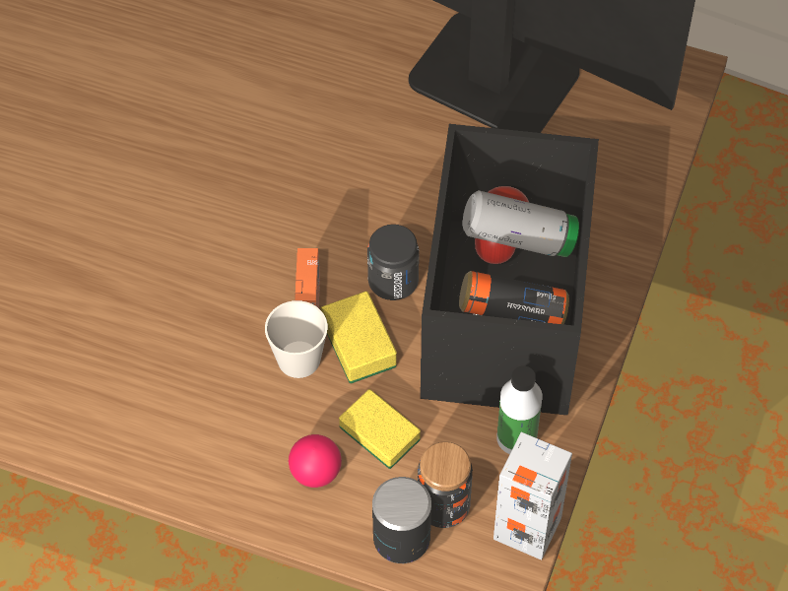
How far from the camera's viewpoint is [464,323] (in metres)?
2.404

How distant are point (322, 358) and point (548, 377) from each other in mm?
325

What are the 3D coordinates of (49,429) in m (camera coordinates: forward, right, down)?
(2.565, -0.461, 0.180)

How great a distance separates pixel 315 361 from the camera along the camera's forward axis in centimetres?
257.8

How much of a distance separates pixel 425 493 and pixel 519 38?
731 millimetres

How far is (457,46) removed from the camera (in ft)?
9.481

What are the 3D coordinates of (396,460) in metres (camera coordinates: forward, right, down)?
(2.529, 0.003, 0.218)

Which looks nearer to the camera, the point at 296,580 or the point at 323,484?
the point at 323,484

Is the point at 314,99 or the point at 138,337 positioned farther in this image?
the point at 314,99

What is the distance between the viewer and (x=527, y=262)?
8.849ft

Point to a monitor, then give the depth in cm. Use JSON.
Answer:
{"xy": [538, 78], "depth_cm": 285.8}

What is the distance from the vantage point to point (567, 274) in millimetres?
2687

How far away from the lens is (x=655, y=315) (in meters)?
3.401

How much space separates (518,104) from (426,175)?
182 millimetres

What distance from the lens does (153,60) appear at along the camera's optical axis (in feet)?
9.484

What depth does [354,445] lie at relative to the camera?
2.551 metres

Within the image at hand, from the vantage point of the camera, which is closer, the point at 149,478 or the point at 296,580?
the point at 149,478

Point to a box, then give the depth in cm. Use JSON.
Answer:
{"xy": [531, 495], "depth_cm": 232.5}

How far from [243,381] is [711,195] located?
1259mm
